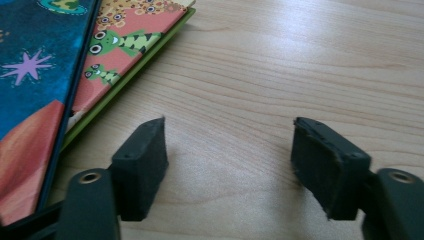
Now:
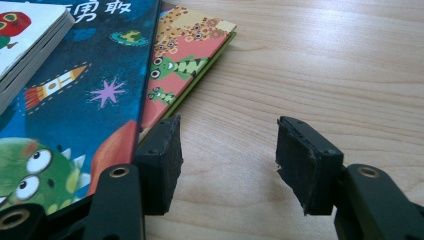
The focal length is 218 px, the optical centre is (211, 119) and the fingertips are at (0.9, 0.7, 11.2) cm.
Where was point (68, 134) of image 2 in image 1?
out of view
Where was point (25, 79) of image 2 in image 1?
out of view
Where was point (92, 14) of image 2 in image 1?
out of view
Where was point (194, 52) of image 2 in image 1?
[145, 26]
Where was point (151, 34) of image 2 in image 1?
[92, 3]
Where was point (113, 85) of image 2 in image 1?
[36, 58]
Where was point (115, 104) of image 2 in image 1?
[36, 81]
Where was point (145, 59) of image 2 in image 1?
[82, 29]
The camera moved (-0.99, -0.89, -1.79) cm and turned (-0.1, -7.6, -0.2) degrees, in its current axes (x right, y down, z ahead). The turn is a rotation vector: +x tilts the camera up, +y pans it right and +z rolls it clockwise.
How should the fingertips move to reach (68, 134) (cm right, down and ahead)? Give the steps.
In image 1: out of view, so can't triangulate
Estimated depth ~ 11.8 cm
Right of the camera = (x - centre x) * depth / focal length = (68 - 211) * 11.8 / 218 = -7.7 cm
Down from the camera = (y - centre y) * depth / focal length = (134 - 119) * 11.8 / 218 = 0.8 cm
Offset = (right, down, depth) - fingertips = (-7.7, 0.8, 11.8) - (0.9, 0.7, 11.2) = (-8.6, 0.1, 0.6) cm
Between the fingers? no
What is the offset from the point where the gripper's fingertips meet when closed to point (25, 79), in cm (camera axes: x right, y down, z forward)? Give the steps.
In image 1: out of view, so can't triangulate
Estimated depth ~ 14.0 cm
Right of the camera ~ -12.1 cm
Down from the camera ~ -2.6 cm
Offset = (right, down, depth) - fingertips = (-12.1, -2.6, 14.0) - (0.9, 0.7, 11.2) = (-13.0, -3.3, 2.8) cm
Between the fingers? no
